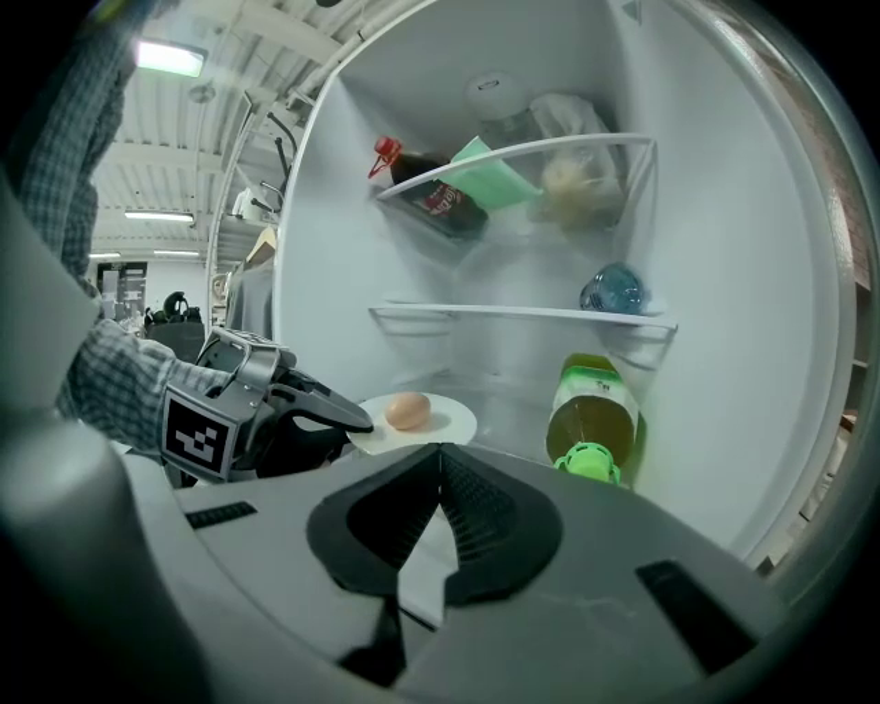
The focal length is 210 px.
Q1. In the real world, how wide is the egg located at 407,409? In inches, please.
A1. 1.9

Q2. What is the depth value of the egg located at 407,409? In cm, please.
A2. 22.2

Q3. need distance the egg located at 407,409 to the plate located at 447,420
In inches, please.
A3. 2.0

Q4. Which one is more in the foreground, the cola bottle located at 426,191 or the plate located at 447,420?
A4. plate

